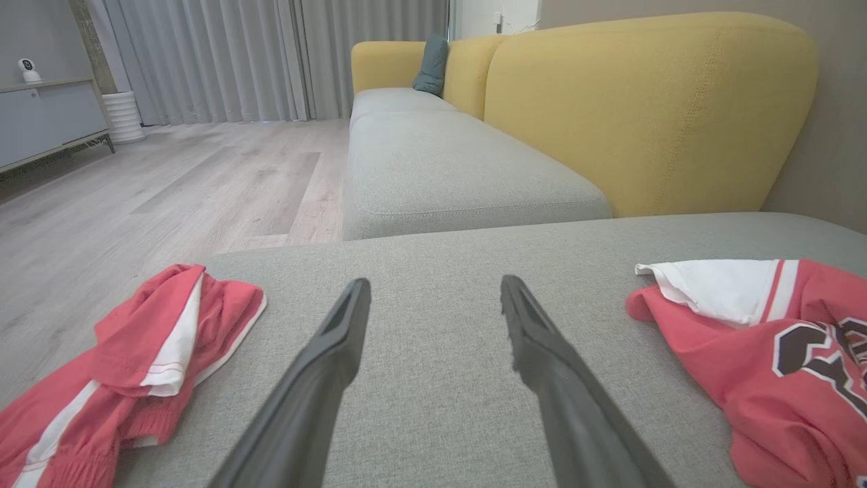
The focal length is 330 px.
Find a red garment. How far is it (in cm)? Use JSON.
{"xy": [106, 404], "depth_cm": 18.6}
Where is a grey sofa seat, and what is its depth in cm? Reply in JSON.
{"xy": [437, 428], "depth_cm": 21.4}
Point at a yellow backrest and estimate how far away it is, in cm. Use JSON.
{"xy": [660, 100], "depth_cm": 61.1}
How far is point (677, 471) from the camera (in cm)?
19.0
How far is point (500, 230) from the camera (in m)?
0.48
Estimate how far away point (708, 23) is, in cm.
55.1
